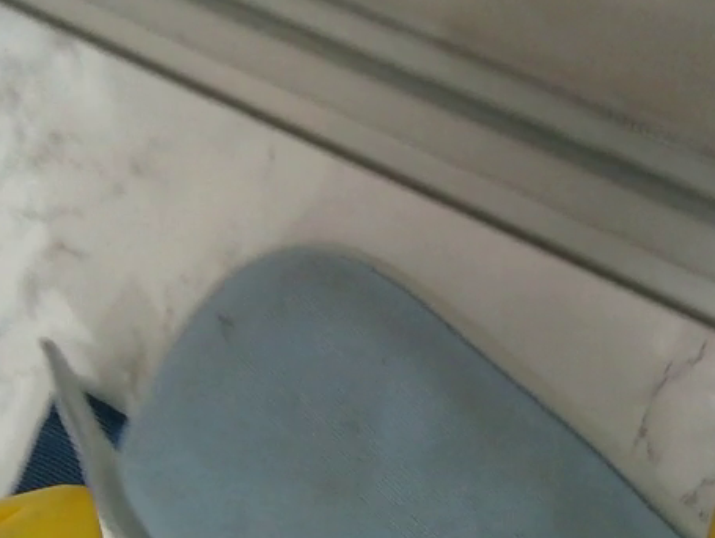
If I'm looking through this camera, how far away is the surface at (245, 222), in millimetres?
About 171 millimetres from the camera.
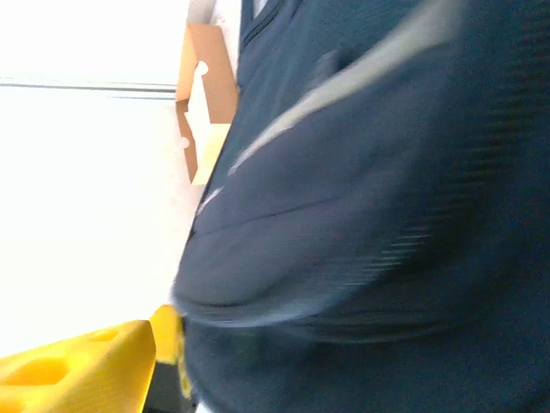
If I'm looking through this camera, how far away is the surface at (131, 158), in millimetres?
About 796 millimetres from the camera.
